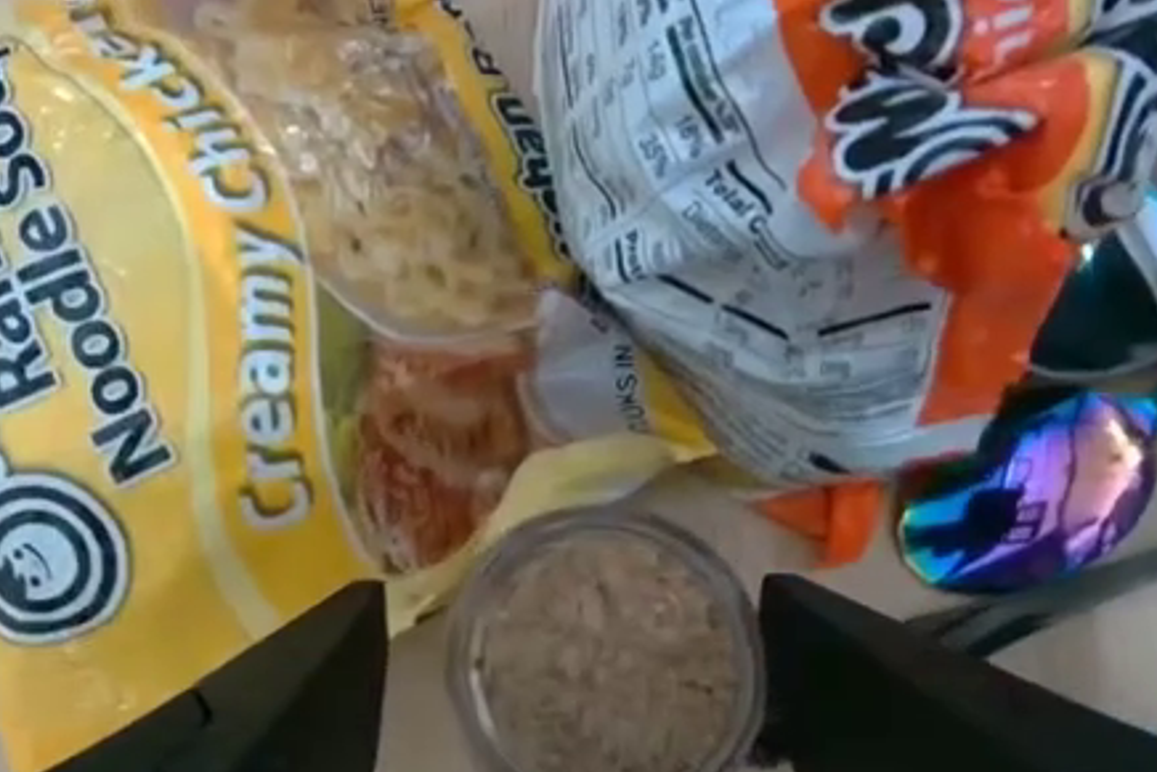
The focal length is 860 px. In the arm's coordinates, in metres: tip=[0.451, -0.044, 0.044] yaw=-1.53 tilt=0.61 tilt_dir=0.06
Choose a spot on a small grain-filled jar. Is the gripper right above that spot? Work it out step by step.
Small grain-filled jar: at (606, 664)
Going straight down, the gripper lands at: (566, 604)
Error right in the picture ≈ 0.004 m
Error up in the picture ≈ -0.008 m
Picture right, in the arm's axes = (cos(yaw), sin(yaw)) = (cos(-1.53), sin(-1.53)) = (0.041, -0.999)
Picture up, in the arm's axes = (-sin(yaw), cos(yaw)) = (0.999, 0.041)
Move = error right × picture right + error up × picture up = 0.004 × (0.041, -0.999) + (-0.008) × (0.999, 0.041) = (-0.008, -0.004) m
New position = tip + move = (0.451, -0.044) + (-0.008, -0.004) = (0.443, -0.048) m
Distance to move = √((-0.008)² + (-0.004)²) = 0.009 m
Lined up (within 0.02 m)? 0.009 < 0.02, so yes
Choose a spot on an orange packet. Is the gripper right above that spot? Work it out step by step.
Orange packet: at (879, 210)
Going straight down, the gripper lands at: (566, 604)
Error right in the picture ≈ 0.030 m
Error up in the picture ≈ 0.036 m
Picture right, in the arm's axes = (cos(yaw), sin(yaw)) = (cos(-1.53), sin(-1.53)) = (0.041, -0.999)
Picture up, in the arm's axes = (-sin(yaw), cos(yaw)) = (0.999, 0.041)
Move = error right × picture right + error up × picture up = 0.030 × (0.041, -0.999) + 0.036 × (0.999, 0.041) = (0.037, -0.028) m
New position = tip + move = (0.451, -0.044) + (0.037, -0.028) = (0.488, -0.072) m
Distance to move = √(0.037² + (-0.028)²) = 0.046 m
Lined up (within 0.02 m)? 0.046 ≥ 0.02, so no
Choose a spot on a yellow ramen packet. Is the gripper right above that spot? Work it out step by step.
Yellow ramen packet: at (139, 367)
Going straight down, the gripper lands at: (566, 604)
Error right in the picture ≈ -0.057 m
Error up in the picture ≈ 0.032 m
Picture right, in the arm's axes = (cos(yaw), sin(yaw)) = (cos(-1.53), sin(-1.53)) = (0.041, -0.999)
Picture up, in the arm's axes = (-sin(yaw), cos(yaw)) = (0.999, 0.041)
Move = error right × picture right + error up × picture up = -0.057 × (0.041, -0.999) + 0.032 × (0.999, 0.041) = (0.030, 0.058) m
New position = tip + move = (0.451, -0.044) + (0.030, 0.058) = (0.481, 0.014) m
Distance to move = √(0.030² + 0.058²) = 0.065 m
Lined up (within 0.02 m)? 0.065 ≥ 0.02, so no
